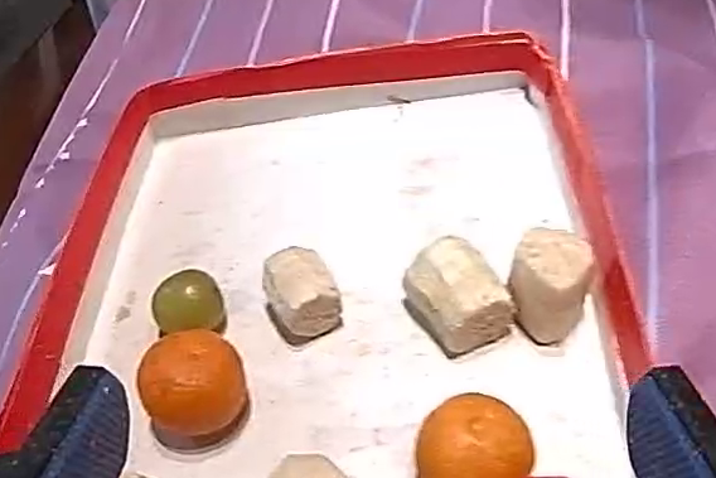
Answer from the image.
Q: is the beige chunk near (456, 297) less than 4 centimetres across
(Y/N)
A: Y
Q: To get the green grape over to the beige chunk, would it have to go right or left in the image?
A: right
